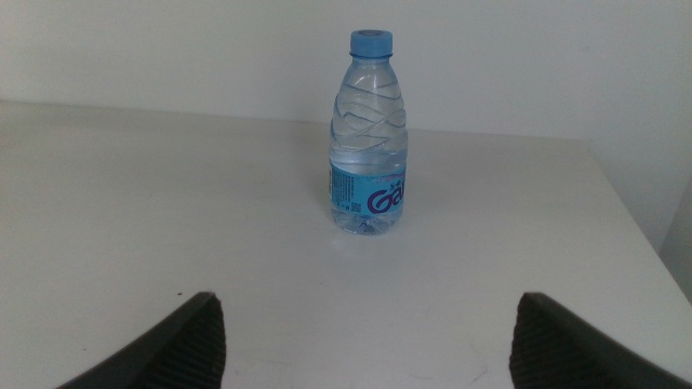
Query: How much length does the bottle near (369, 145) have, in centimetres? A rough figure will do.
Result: Looks like 17 centimetres.
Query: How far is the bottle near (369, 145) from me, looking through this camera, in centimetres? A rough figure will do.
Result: 38 centimetres or so.
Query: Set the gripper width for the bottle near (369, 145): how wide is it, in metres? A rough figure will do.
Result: I'd say 0.06 metres.
